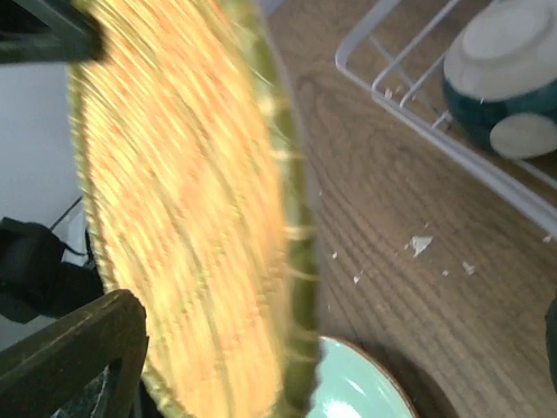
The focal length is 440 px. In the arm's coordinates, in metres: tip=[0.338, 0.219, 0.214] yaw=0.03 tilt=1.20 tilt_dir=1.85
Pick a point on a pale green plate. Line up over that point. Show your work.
Pale green plate: at (357, 396)
Going straight down, the gripper lands at: (346, 317)
Offset right in the picture ≈ -0.109 m, ignoring height (the point only appears right of the landing spot because of the viewpoint)
Offset up in the picture ≈ 0.026 m, ignoring height (the point only appears below the landing spot because of the viewpoint)
Picture right, in the arm's axes = (cos(yaw), sin(yaw)) = (cos(0.03), sin(0.03)) = (1.000, 0.030)
Picture up, in the arm's axes = (-sin(yaw), cos(yaw)) = (-0.030, 1.000)
Move = offset right × picture right + offset up × picture up = -0.109 × (1.000, 0.030) + 0.026 × (-0.030, 1.000) = (-0.110, 0.023) m
Goal = tip + move = (0.338, 0.219) + (-0.110, 0.023) = (0.228, 0.242) m
Length of the move = √((-0.110)² + 0.023²) = 0.112 m
Lined up already (within 0.02 m)? 0.112 ≥ 0.02, so no
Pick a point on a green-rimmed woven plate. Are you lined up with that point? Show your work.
Green-rimmed woven plate: at (190, 160)
Going straight down, the gripper lands at: (346, 317)
Offset right in the picture ≈ -0.053 m
Offset up in the picture ≈ 0.059 m
Picture right, in the arm's axes = (cos(yaw), sin(yaw)) = (cos(0.03), sin(0.03)) = (1.000, 0.030)
Picture up, in the arm's axes = (-sin(yaw), cos(yaw)) = (-0.030, 1.000)
Move = offset right × picture right + offset up × picture up = -0.053 × (1.000, 0.030) + 0.059 × (-0.030, 1.000) = (-0.055, 0.057) m
Goal = tip + move = (0.338, 0.219) + (-0.055, 0.057) = (0.283, 0.276) m
Length of the move = √((-0.055)² + 0.057²) = 0.079 m
Lined up (within 0.02 m)? 0.079 ≥ 0.02, so no
